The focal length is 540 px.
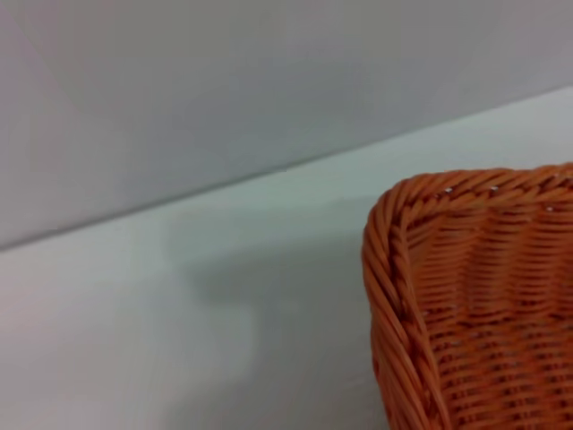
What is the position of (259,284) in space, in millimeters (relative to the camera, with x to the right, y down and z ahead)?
(-13, 42, 343)

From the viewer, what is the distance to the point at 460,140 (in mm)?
383

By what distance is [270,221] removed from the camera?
36.0 cm

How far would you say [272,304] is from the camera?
1.107ft

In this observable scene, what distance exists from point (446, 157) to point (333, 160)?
0.077 metres

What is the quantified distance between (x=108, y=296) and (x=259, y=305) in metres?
0.095

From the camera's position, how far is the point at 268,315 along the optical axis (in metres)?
0.335

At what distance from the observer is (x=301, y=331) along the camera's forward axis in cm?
33.0

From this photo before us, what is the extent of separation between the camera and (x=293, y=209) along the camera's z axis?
0.363m

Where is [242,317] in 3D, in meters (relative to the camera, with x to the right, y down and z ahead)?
(-0.024, 0.062, 0.335)

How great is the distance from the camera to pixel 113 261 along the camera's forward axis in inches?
13.95

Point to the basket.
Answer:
(466, 296)

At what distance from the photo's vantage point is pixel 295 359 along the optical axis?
1.060ft

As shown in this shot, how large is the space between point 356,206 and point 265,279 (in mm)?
78

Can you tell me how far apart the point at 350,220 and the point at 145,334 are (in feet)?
0.484
